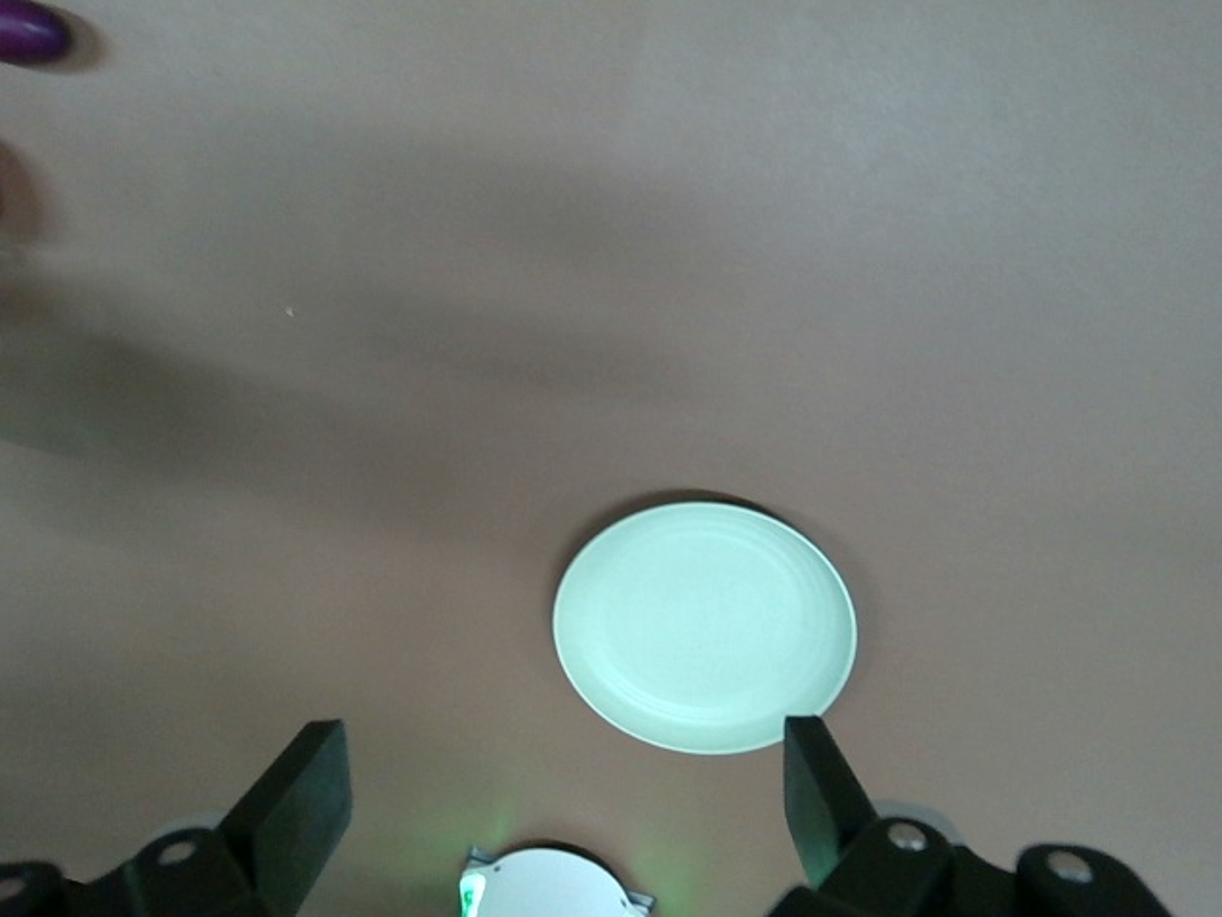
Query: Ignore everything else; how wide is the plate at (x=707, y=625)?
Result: About 22.3 cm across.
